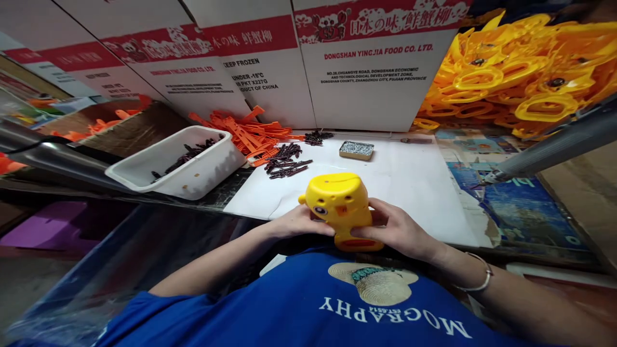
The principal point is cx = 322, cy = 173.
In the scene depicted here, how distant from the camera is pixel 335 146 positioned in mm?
476

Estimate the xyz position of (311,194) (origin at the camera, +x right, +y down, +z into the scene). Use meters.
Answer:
(-0.015, 0.037, 0.199)

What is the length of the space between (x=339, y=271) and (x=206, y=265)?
20.1cm

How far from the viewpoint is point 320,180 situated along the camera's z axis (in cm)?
20.6

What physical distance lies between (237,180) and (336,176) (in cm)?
34.2

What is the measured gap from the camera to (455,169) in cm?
38.1

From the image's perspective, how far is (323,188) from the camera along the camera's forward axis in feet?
0.625

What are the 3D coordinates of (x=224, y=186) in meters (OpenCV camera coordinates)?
(-0.271, 0.049, 0.420)

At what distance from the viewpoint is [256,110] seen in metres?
0.445

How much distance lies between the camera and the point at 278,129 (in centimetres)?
50.5

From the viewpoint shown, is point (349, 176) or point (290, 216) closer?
point (349, 176)

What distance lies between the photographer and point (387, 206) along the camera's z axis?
0.228m

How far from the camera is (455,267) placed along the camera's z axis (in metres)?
0.188

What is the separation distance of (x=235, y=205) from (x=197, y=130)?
0.312m

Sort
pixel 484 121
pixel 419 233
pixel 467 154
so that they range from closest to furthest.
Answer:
1. pixel 419 233
2. pixel 467 154
3. pixel 484 121

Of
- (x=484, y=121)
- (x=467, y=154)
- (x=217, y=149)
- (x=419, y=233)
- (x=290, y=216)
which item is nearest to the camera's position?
(x=419, y=233)

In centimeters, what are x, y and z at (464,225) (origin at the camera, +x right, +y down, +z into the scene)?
(27.6, 13.5, 29.6)

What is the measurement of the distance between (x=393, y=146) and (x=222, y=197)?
0.511 metres

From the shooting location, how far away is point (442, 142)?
0.451m

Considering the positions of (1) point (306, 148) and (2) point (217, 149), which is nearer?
(2) point (217, 149)

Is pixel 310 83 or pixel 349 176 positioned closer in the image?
pixel 349 176

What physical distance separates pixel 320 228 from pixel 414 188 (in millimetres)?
265

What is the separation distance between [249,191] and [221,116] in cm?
33.4
